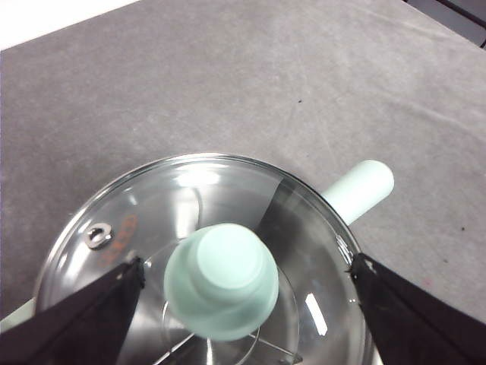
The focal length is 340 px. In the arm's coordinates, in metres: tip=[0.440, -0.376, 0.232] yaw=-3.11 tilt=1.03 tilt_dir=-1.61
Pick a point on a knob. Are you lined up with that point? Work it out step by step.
Knob: at (221, 282)
Going straight down, the gripper lands at: (248, 276)
Gap right in the image ≈ -0.010 m
Gap up in the image ≈ -0.002 m
Image right, in the arm's axes = (cos(yaw), sin(yaw)) = (cos(-3.11), sin(-3.11)) = (-1.000, -0.032)
Image up, in the arm's axes = (-sin(yaw), cos(yaw)) = (0.032, -1.000)
Move = gap right × image right + gap up × image up = -0.010 × (-1.000, -0.032) + (-0.002) × (0.032, -1.000) = (0.010, 0.002) m
Target = tip + move = (0.440, -0.376) + (0.010, 0.002) = (0.450, -0.374) m
Length of the move = √(0.010² + 0.002²) = 0.010 m
Lined up (within 0.02 m)? 0.010 < 0.02, so yes
